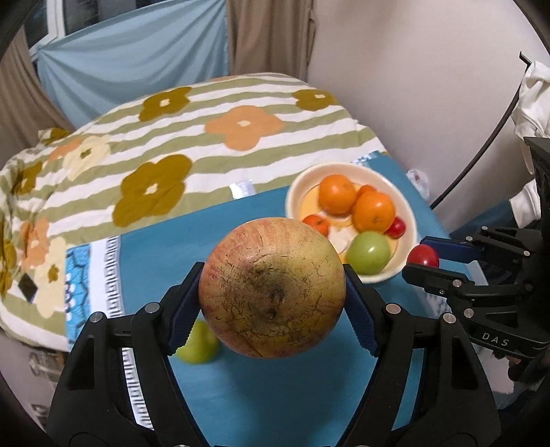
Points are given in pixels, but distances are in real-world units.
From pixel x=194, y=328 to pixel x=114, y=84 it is 1484 mm.
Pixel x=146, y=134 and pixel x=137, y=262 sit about 674 mm from each other.
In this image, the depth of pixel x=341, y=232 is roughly 290 mm.
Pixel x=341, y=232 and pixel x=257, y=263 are 233 mm apart.
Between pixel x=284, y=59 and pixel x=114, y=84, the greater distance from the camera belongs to pixel x=284, y=59.
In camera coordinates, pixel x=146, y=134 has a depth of 705 mm.
